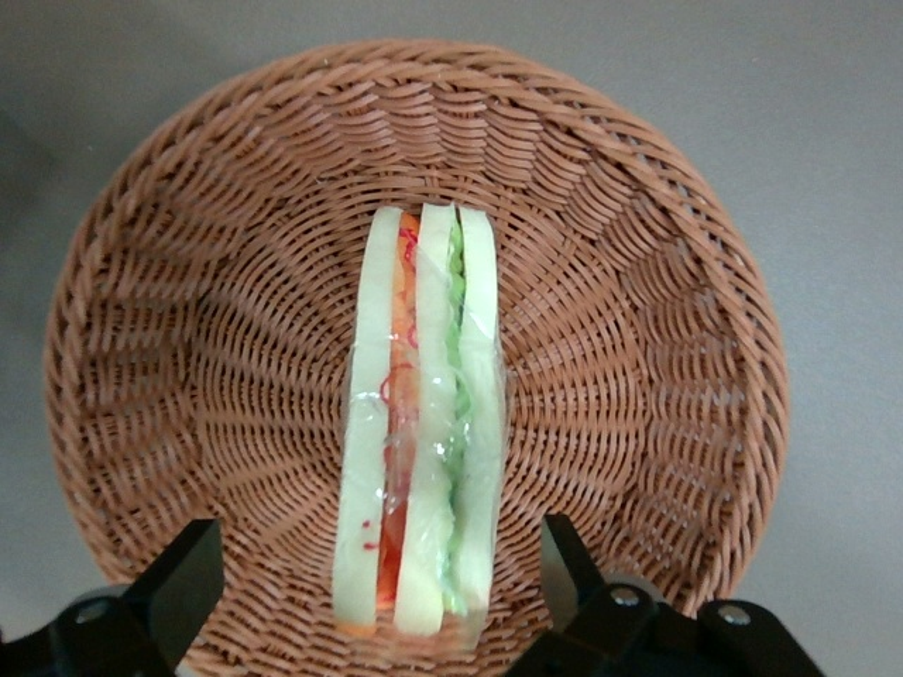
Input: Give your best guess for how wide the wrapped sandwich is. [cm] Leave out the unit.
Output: 5.1
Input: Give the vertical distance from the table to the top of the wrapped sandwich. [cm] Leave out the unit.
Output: 12.7
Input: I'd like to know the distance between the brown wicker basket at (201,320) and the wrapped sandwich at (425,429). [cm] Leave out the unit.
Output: 14.5
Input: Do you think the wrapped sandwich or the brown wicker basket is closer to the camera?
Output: wrapped sandwich
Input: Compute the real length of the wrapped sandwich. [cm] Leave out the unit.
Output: 14.7
